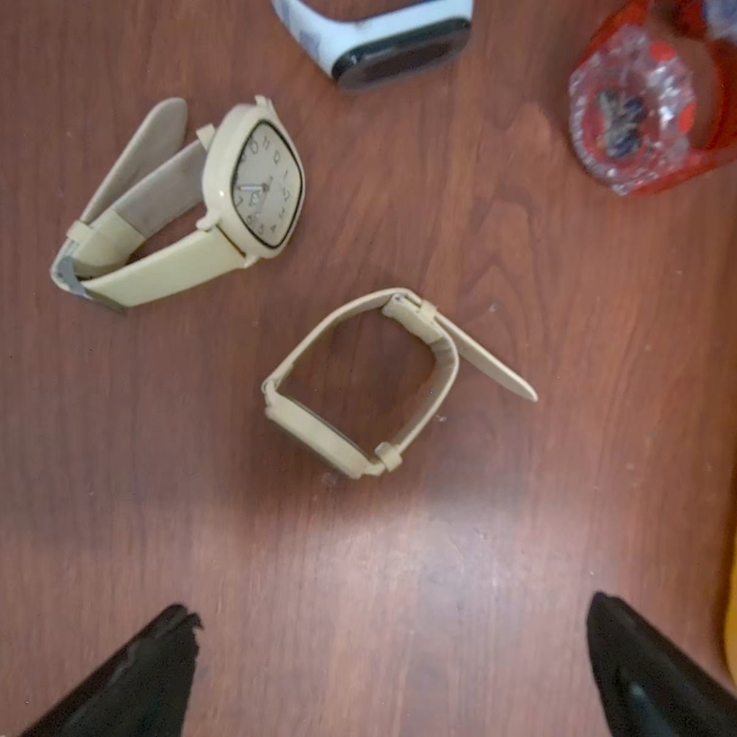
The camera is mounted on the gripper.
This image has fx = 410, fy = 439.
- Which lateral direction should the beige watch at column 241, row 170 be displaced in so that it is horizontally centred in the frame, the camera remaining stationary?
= right
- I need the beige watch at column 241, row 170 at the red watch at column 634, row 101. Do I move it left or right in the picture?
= right
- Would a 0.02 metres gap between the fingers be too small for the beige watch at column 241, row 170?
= Yes.
